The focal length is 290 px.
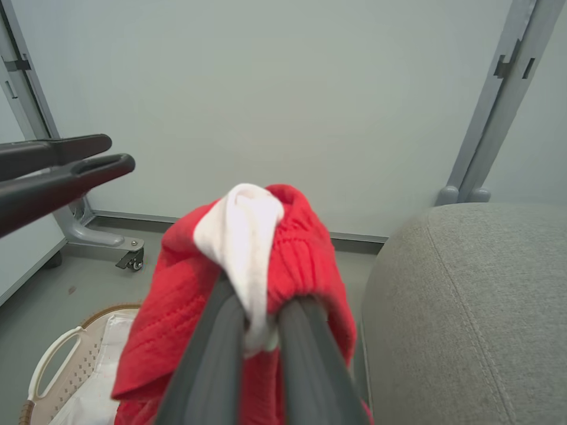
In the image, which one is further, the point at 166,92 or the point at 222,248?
the point at 166,92

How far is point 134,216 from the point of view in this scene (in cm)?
80.4

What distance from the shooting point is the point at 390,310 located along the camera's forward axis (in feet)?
1.229

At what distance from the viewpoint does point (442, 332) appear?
28.5cm

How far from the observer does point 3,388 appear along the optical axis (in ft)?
1.529

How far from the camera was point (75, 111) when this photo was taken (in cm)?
63.9

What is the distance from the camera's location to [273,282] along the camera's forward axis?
0.248 feet

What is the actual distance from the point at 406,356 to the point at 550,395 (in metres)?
0.121

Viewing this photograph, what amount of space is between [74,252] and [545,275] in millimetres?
972

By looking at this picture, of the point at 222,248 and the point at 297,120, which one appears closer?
the point at 222,248

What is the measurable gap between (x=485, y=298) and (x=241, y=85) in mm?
531

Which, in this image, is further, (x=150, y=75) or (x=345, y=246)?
(x=345, y=246)

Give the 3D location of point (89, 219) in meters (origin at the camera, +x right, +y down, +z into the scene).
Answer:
(-0.580, 0.021, 0.804)

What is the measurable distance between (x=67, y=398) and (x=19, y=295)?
425mm

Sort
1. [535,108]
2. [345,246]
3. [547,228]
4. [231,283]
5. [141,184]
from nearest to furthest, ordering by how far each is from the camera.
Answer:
[231,283]
[547,228]
[535,108]
[141,184]
[345,246]

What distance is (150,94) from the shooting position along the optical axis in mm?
608

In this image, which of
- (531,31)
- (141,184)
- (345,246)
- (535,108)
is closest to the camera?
(531,31)

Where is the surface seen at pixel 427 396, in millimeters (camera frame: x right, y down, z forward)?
(126, 162, 264)

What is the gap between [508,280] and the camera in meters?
0.291

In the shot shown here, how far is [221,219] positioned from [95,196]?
870 millimetres

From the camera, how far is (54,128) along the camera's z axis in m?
0.664

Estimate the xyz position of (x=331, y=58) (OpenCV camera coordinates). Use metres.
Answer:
(0.090, -0.289, 0.550)

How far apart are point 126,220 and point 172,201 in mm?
252
